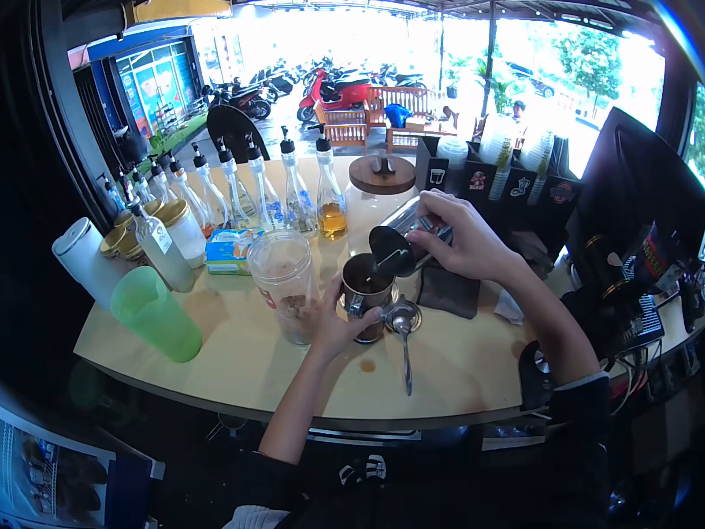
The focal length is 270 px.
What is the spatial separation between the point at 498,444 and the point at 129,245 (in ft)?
4.75

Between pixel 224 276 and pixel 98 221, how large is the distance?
481 millimetres

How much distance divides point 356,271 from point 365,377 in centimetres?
18.8

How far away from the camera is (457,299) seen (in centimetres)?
52.8

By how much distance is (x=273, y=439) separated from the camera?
0.32m

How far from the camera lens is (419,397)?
1.359 ft

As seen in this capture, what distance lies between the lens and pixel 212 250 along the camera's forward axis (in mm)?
555

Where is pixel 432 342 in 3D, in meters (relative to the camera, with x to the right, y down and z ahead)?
(0.152, 0.145, 0.478)

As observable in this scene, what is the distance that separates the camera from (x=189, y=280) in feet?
1.88

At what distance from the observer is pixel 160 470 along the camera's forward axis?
0.89 meters

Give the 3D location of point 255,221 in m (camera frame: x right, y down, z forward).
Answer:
(-0.238, -0.107, 0.630)

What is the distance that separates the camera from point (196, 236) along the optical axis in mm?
569

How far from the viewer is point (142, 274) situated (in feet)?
1.14

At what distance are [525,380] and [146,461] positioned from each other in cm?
169.6

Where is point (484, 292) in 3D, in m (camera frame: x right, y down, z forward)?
(0.290, 0.059, 0.540)

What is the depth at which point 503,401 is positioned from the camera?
0.40 meters
